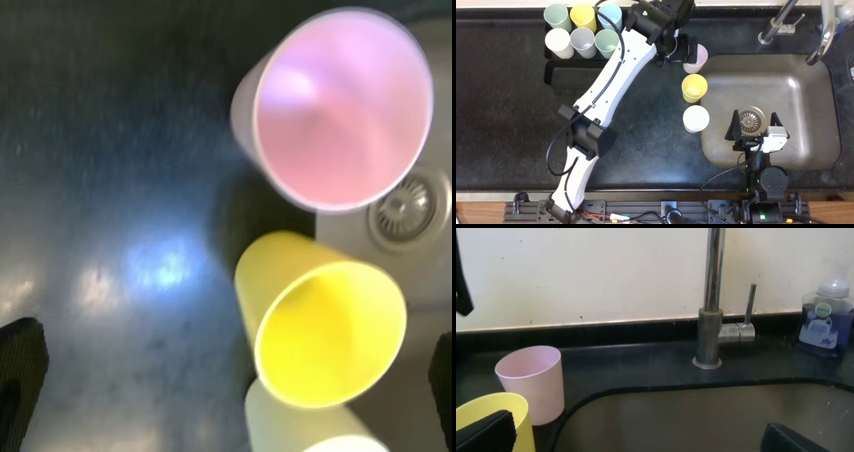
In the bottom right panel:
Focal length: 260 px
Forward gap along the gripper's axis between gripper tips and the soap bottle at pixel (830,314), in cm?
31.4 centimetres.
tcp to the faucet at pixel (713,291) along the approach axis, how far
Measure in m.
0.299 metres.
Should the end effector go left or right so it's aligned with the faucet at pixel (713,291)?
Right.
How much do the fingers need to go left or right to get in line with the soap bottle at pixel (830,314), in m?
0.303 metres to the right.
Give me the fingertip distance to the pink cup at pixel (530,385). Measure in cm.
22.9 centimetres.
